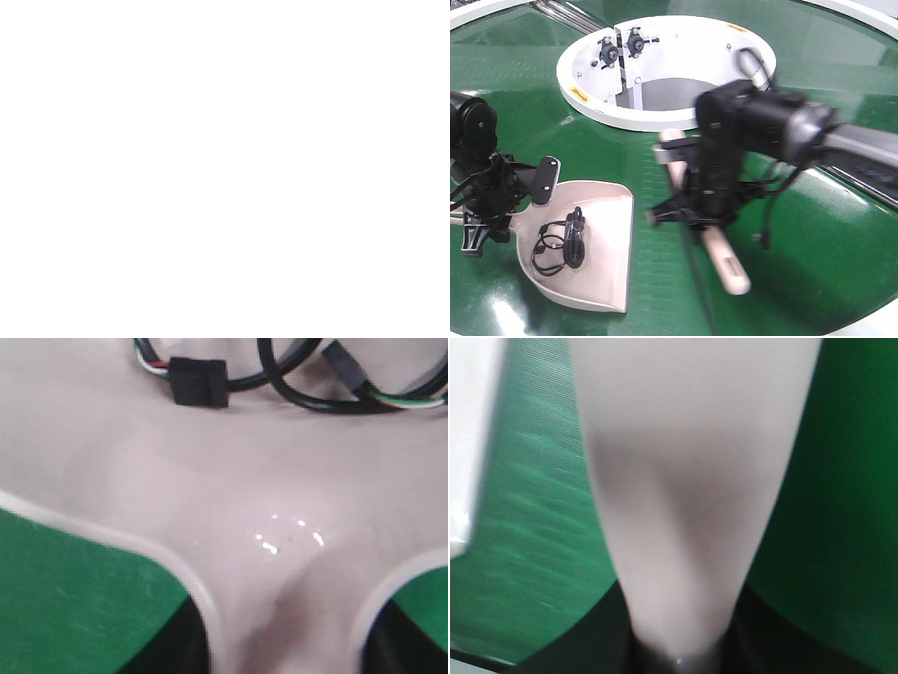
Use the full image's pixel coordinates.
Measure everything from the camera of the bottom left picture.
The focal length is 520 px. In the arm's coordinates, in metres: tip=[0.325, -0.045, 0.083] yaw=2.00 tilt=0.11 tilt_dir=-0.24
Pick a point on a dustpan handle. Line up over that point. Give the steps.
Dustpan handle: pixel (281, 673)
Going straight down, the gripper lands at: (285, 610)
Gap right in the picture ≈ 0.000 m
Gap up in the picture ≈ 0.007 m, after correcting for the viewing angle (in raw pixels, the point is below the landing spot)
Picture right, in the arm's axes = (cos(yaw), sin(yaw)) = (cos(2.00), sin(2.00)) = (-0.416, 0.909)
Picture up, in the arm's axes = (-sin(yaw), cos(yaw)) = (-0.909, -0.416)
Move = gap right · picture right + gap up · picture up = 0.000 · (-0.416, 0.909) + 0.007 · (-0.909, -0.416) = (-0.006, -0.003) m
New position = tip + move = (0.325, -0.045) + (-0.006, -0.003) = (0.319, -0.048) m
Distance to move = √((-0.006)² + (-0.003)²) = 0.007 m
Lined up to begin with (within 0.02 m)? 0.007 < 0.02, so yes
